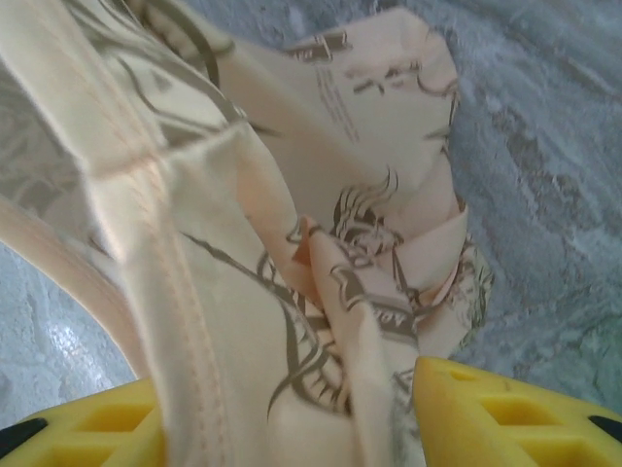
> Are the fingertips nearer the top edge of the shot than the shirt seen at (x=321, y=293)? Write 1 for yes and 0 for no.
0
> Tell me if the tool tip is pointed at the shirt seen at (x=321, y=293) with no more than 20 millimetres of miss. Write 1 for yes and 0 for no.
1
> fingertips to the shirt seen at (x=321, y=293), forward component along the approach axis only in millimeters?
50 millimetres
